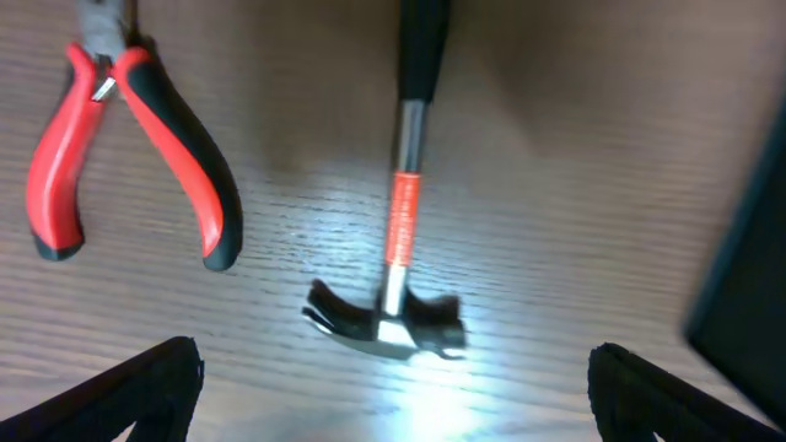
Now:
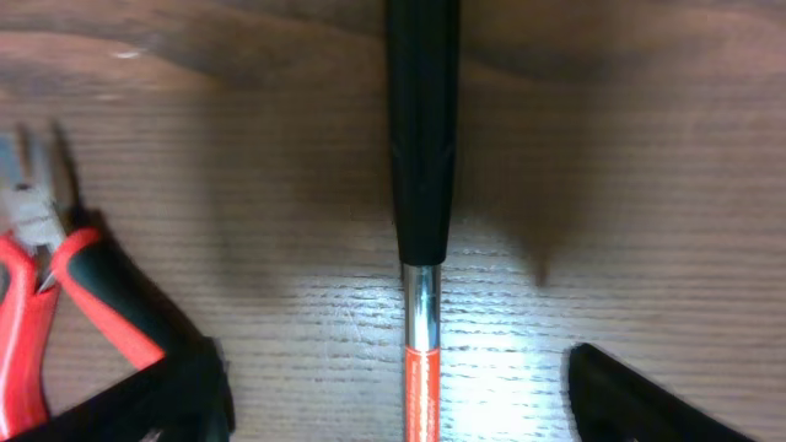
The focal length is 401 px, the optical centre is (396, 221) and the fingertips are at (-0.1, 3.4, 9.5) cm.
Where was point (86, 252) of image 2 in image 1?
[143, 67]
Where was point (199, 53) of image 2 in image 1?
out of view
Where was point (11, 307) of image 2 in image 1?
[71, 103]
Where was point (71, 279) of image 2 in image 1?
[128, 84]
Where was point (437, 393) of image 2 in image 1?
[415, 213]
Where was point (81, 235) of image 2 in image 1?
[139, 52]
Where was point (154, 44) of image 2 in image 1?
out of view
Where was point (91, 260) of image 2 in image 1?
[146, 76]
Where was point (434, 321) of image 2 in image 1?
[419, 149]
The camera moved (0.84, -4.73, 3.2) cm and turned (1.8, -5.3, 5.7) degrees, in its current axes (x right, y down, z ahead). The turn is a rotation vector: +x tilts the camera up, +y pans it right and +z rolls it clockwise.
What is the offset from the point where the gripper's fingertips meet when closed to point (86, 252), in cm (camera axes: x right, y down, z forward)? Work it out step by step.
Same point in image 1: (143, 67)
Lens distortion: small
Without the rotation = (143, 67) rotated by (-1.8, 5.3, -5.7) degrees = (182, 111)
Parallax in y = 111 - 252 = -141 px
Pixels from centre = 111 - 221 = -110 px
Depth = (focal length · move down - pixels from centre · move ahead) / parallax = (401 · (-4.73) - (-110) · 3.2) / (-141) = (-1896.73 - (-352)) / (-141) = -1544.73 / (-141) = 11.0 cm
Right of the camera = (x - centre x) · depth / focal length = (86 - 396) · 11.0 / 401 = -8.5 cm
Down from the camera = (y - centre y) · depth / focal length = (252 - 221) · 11.0 / 401 = 0.9 cm
From the fingertips = (right, down, depth) - fingertips = (-8.5, 0.9, 11.0) - (-0.1, 3.4, 9.5) = (-8.4, -2.5, 1.5) cm
If I closed now, would that point be between the fingertips? no
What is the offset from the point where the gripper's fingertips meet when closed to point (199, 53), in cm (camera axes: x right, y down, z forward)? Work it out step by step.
Same point in image 1: out of view, so can't triangulate
Depth ≈ 9.9 cm
Right of the camera = (x - centre x) · depth / focal length = (199 - 396) · 9.9 / 401 = -4.9 cm
Down from the camera = (y - centre y) · depth / focal length = (53 - 221) · 9.9 / 401 = -4.1 cm
From the fingertips = (right, down, depth) - fingertips = (-4.9, -4.1, 9.9) - (-0.1, 3.4, 9.5) = (-4.8, -7.5, 0.4) cm
If I closed now, would that point be between the fingertips? no
